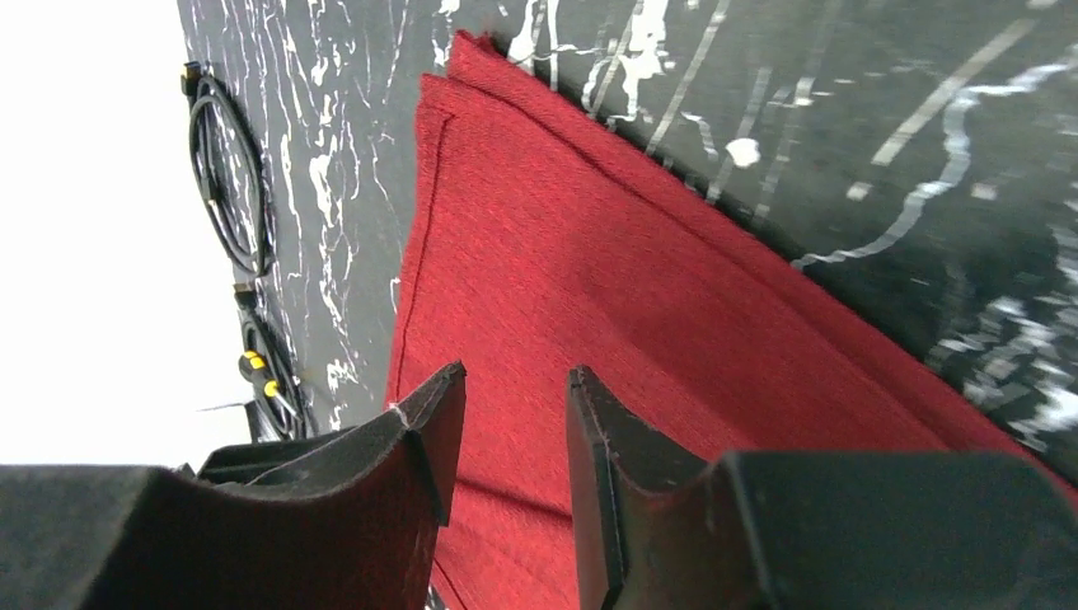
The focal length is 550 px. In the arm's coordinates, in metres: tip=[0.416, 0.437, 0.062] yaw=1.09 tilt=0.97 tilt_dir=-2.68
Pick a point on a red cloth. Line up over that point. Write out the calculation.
Red cloth: pixel (577, 266)
Where the gripper would land: (608, 337)
Gap right in the picture ≈ -0.013 m
Gap up in the picture ≈ 0.020 m
Picture right, in the arm's axes = (cos(yaw), sin(yaw)) = (cos(1.09), sin(1.09)) = (0.462, 0.887)
Picture up, in the arm's axes = (-sin(yaw), cos(yaw)) = (-0.887, 0.462)
Move = gap right × picture right + gap up × picture up = -0.013 × (0.462, 0.887) + 0.020 × (-0.887, 0.462) = (-0.024, -0.002) m
New position = tip + move = (0.416, 0.437) + (-0.024, -0.002) = (0.392, 0.435) m
Distance to move = √((-0.024)² + (-0.002)²) = 0.024 m
Lined up before the move (within 0.02 m)? 0.024 ≥ 0.02, so no
